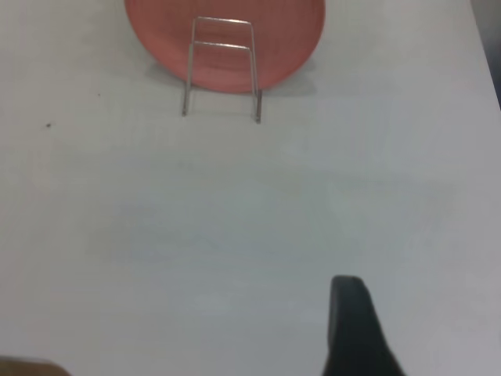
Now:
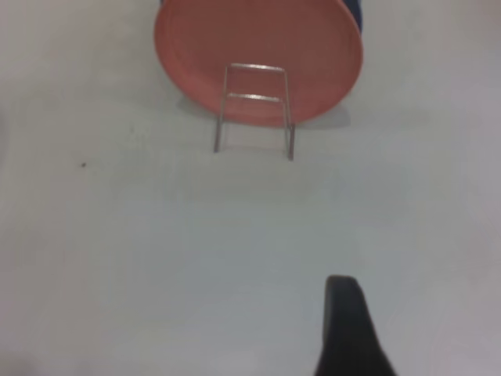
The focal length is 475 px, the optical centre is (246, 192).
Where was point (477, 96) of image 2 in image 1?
[432, 69]
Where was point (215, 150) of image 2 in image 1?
[183, 114]
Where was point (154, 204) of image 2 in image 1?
[121, 163]
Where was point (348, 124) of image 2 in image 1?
[313, 92]
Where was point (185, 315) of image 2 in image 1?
[152, 265]
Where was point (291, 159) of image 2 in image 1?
[259, 122]
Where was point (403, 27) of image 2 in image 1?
[361, 11]
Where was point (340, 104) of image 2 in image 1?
[305, 75]
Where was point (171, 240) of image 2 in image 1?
[137, 196]
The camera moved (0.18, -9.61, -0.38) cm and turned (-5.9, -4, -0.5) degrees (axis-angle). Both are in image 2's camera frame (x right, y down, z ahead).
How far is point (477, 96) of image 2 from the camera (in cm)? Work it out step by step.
Match in image 1: (432, 69)
Lens distortion: small
Corrected for the turn = (432, 69) rotated by (5.9, 4, 0.5) degrees = (480, 12)
Shift in y = 12 - 96 = -84 px
Pixels from centre = 12 - 192 = -180 px
Depth = (focal length * move down - pixels from centre * move ahead) / shift = (475 * (-9.61) - (-180) * (-0.38)) / (-84) = (-4564.75 - 68.4) / (-84) = -4633.15 / (-84) = 55.2 cm
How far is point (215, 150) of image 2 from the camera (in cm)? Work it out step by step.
Match in image 1: (183, 114)
Lens distortion: small
Corrected for the turn = (183, 114) rotated by (5.9, 4, 0.5) degrees = (216, 63)
Shift in y = 63 - 150 = -87 px
Pixels from centre = 63 - 192 = -129 px
Depth = (focal length * move down - pixels from centre * move ahead) / shift = (475 * (-9.61) - (-129) * (-0.38)) / (-87) = (-4564.75 - 49.02) / (-87) = -4613.77 / (-87) = 53.0 cm
